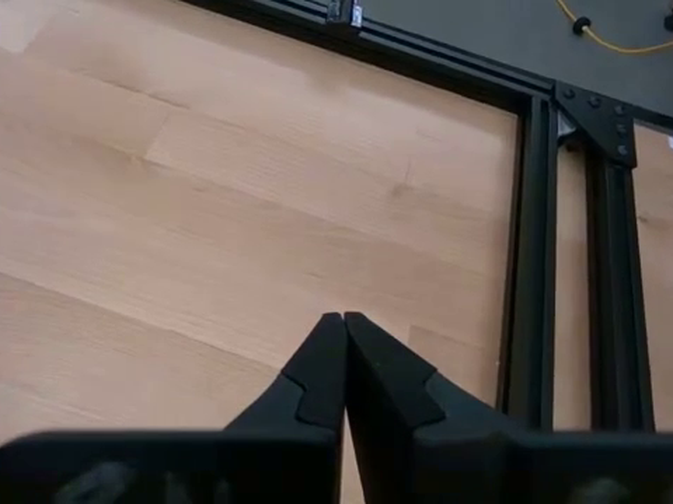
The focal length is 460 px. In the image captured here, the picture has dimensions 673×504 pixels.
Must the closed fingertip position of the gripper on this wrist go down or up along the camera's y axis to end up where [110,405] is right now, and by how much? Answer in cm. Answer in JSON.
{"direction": "down", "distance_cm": 5.6}

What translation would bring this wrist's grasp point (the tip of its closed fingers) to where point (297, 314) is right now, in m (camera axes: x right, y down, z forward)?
(-0.025, 0.016, 0.148)

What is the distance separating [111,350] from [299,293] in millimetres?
104

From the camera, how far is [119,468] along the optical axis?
0.110 feet

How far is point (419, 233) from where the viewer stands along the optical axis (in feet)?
0.993

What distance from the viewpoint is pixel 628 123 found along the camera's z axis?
36.2cm

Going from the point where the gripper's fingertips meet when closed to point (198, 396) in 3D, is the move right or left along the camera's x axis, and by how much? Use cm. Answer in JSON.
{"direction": "left", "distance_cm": 7.2}

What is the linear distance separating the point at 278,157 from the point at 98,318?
14.9cm

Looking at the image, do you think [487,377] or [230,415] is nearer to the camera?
[230,415]

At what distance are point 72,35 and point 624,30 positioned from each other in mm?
2709

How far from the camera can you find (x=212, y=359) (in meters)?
0.235

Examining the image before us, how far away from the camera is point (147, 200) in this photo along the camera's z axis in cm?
26.8

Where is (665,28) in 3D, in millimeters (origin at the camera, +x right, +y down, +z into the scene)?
(1646, -1124, 2400)

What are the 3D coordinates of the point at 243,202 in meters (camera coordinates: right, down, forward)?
(-0.059, -0.031, 0.283)

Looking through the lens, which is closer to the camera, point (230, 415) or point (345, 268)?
point (230, 415)

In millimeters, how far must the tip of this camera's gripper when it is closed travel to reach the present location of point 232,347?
147

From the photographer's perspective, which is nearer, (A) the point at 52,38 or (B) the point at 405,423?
(B) the point at 405,423

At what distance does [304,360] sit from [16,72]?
1.074ft

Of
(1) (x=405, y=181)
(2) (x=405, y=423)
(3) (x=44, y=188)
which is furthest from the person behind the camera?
(1) (x=405, y=181)

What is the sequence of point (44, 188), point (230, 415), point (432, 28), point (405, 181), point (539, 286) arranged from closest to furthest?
point (230, 415)
point (44, 188)
point (539, 286)
point (405, 181)
point (432, 28)

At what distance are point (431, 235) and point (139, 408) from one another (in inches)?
7.87

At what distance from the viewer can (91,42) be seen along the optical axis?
0.314m

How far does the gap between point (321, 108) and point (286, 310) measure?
0.158 meters

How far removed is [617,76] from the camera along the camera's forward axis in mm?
2111

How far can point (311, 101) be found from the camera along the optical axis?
0.335 m

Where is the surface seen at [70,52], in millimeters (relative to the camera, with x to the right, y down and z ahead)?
(-186, -140, 306)

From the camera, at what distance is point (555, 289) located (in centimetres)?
28.3
